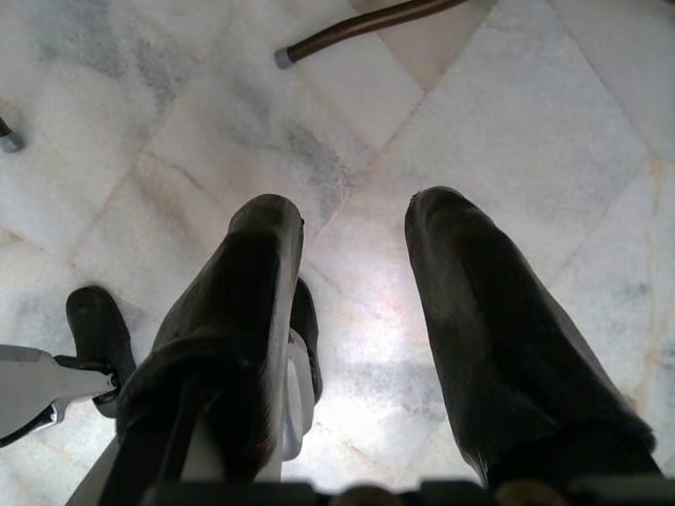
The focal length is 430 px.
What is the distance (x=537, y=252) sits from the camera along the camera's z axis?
63.9cm

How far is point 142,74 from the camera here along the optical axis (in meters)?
0.62

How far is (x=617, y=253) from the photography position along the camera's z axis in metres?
0.64

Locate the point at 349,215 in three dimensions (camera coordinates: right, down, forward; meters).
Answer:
(0.025, -0.046, 0.627)

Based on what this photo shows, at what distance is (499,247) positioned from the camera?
7.9cm

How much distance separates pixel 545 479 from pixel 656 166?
0.76 metres

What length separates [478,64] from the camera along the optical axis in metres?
0.62

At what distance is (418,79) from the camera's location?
0.62 metres

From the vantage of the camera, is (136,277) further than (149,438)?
Yes

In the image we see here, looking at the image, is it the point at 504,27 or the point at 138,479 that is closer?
the point at 138,479

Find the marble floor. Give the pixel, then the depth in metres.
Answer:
(505, 125), 0.630 metres

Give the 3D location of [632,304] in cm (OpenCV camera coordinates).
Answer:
(47.0, 9.1, 64.6)

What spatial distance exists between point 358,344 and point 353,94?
37.3 cm

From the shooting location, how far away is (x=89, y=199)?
622 mm

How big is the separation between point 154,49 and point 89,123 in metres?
0.15

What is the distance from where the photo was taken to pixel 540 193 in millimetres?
636

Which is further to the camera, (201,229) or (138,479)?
(201,229)

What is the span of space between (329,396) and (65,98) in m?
0.59
